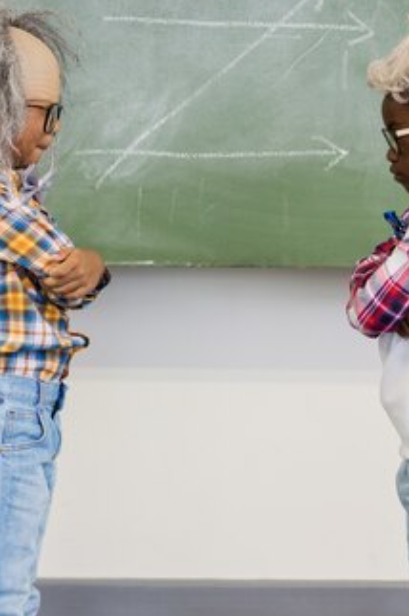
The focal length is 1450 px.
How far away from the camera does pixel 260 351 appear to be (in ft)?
11.2

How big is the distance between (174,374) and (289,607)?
0.61 metres

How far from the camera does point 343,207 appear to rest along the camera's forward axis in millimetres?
3252

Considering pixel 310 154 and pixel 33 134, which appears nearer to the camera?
pixel 33 134

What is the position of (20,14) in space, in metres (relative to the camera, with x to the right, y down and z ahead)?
(-0.33, -0.53, 2.60)

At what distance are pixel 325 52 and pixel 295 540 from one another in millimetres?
1146

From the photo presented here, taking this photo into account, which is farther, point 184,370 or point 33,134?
point 184,370

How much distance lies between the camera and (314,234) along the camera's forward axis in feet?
10.7

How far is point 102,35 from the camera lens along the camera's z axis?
3.21 metres

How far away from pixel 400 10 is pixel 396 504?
116cm

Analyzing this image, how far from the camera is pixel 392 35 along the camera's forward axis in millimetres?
3199

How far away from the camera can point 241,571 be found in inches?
136

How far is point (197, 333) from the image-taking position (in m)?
3.39

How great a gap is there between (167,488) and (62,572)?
0.32 metres

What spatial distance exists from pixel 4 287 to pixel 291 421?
121 centimetres

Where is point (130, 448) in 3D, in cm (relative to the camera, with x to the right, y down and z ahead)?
(-17, 33, 343)

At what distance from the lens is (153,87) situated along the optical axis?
3.21 metres

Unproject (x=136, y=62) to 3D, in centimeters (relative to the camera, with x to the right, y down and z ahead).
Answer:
(-15, -55, 321)

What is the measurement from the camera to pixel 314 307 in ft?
11.1

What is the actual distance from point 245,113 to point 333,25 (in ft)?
0.91
